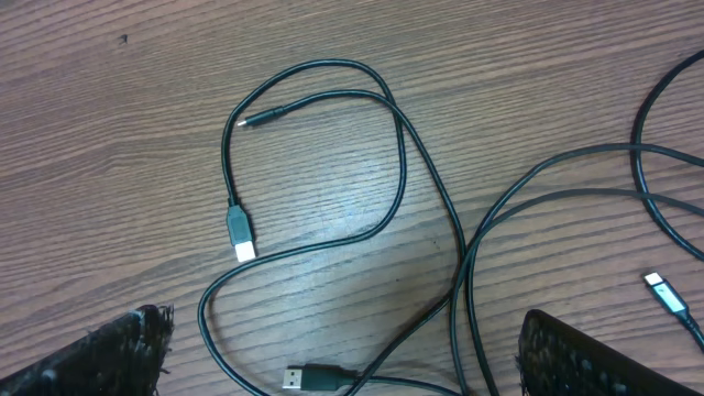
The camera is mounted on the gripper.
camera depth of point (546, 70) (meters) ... 0.263
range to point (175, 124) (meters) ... 0.285
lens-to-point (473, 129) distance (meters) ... 0.263
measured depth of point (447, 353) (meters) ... 0.245
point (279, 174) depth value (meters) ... 0.272
